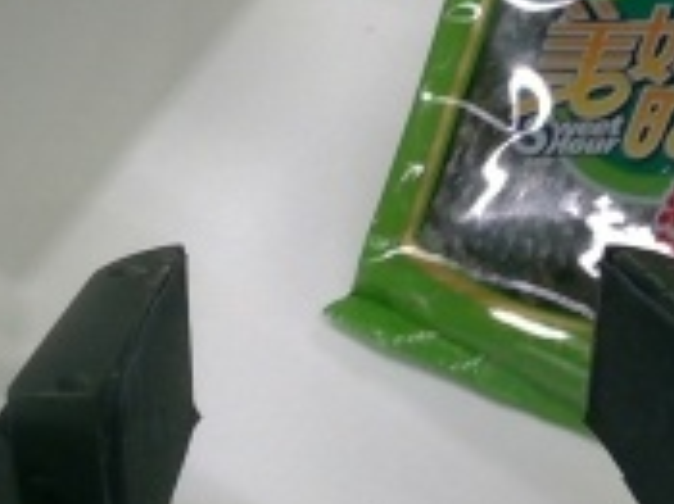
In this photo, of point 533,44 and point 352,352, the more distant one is point 352,352.
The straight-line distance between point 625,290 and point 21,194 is 0.19 m.
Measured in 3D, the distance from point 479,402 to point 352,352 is 0.04 m.
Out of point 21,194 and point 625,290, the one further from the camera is point 21,194.
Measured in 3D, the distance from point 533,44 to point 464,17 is 0.02 m.
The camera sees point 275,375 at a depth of 0.22 m.
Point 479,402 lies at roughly 0.20 m from the camera.
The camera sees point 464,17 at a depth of 0.19 m.
